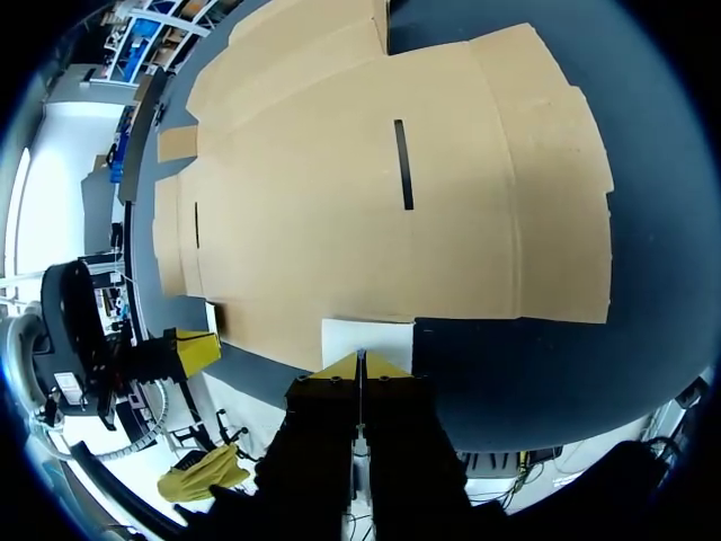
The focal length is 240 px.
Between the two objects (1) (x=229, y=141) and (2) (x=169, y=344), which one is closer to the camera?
(2) (x=169, y=344)

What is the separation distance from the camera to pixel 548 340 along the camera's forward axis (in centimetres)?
7.3

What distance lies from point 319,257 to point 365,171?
4.8 cm

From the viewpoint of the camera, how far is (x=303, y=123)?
11.9cm

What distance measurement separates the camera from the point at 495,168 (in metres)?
0.077

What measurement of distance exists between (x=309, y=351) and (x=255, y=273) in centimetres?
6.2

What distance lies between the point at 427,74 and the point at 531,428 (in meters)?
0.181

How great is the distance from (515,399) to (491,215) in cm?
8.2

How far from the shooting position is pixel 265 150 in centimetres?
13.5

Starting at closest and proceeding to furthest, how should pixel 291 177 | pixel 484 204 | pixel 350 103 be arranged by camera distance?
pixel 484 204
pixel 350 103
pixel 291 177

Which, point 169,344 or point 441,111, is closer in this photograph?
point 441,111

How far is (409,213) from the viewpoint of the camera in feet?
0.314

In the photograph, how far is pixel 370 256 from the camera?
10.5cm

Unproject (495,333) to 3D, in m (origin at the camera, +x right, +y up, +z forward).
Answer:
(0.054, -0.025, 0.084)

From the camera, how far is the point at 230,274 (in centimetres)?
16.0

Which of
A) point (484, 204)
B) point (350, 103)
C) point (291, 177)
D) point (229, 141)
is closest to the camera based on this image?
point (484, 204)

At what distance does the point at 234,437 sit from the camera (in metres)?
1.576

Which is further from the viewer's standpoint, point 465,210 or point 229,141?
point 229,141

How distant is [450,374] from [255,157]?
0.176 meters

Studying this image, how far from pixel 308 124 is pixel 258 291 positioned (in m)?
0.108

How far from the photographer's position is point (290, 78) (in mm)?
123

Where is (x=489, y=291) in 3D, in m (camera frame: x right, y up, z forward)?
(0.049, -0.008, 0.082)

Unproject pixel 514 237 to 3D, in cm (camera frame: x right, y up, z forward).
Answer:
(5.8, 1.3, 7.7)
